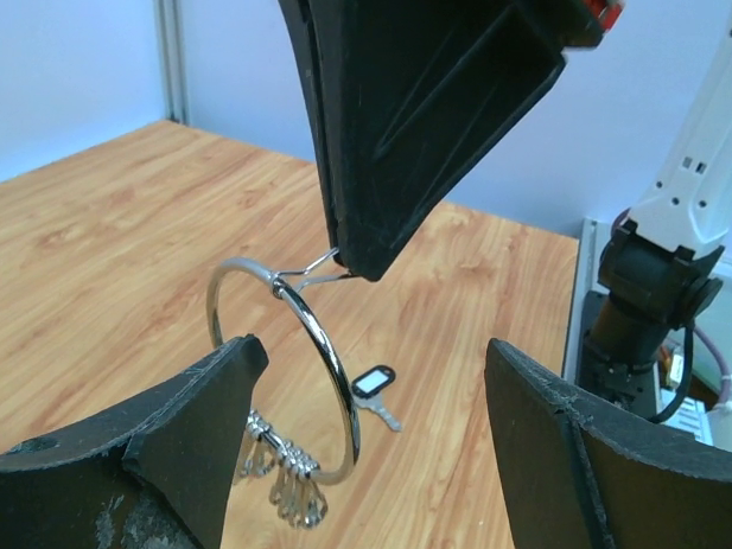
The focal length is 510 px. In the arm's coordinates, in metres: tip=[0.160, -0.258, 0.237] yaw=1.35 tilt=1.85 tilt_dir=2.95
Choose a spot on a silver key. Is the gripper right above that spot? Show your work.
Silver key: at (371, 403)
Spot straight below the gripper: below the image
Error right in the image ≈ 0.023 m
Error up in the image ≈ 0.186 m
Image right, in the arm's axes = (cos(yaw), sin(yaw)) = (cos(1.35), sin(1.35)) = (0.219, 0.976)
Image up, in the arm's axes = (-sin(yaw), cos(yaw)) = (-0.976, 0.219)
Move = error right × image right + error up × image up = 0.023 × (0.219, 0.976) + 0.186 × (-0.976, 0.219) = (-0.176, 0.063) m
New position = tip + move = (0.160, -0.258) + (-0.176, 0.063) = (-0.016, -0.195) m
Length of the move = √((-0.176)² + 0.063²) = 0.187 m
Lined up (within 0.02 m)? 0.187 ≥ 0.02, so no
